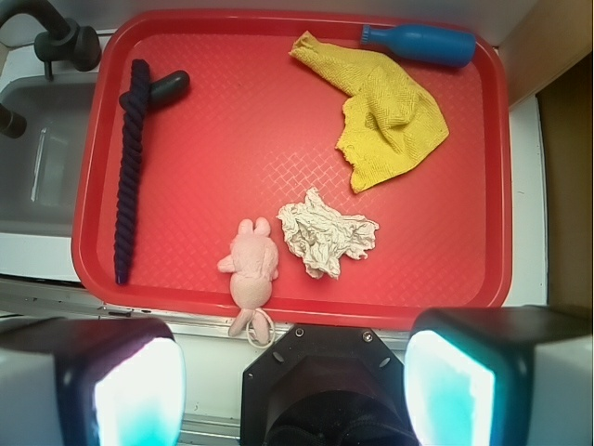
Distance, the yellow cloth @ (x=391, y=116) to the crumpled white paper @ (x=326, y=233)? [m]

0.130 m

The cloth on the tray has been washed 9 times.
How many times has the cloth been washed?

9 times

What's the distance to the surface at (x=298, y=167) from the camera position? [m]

Somewhere near 0.299 m.

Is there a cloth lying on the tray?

Yes, there is.

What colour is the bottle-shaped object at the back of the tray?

The bottle-shaped object is blue.

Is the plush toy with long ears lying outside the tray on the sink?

No, it's at the tray's front edge.

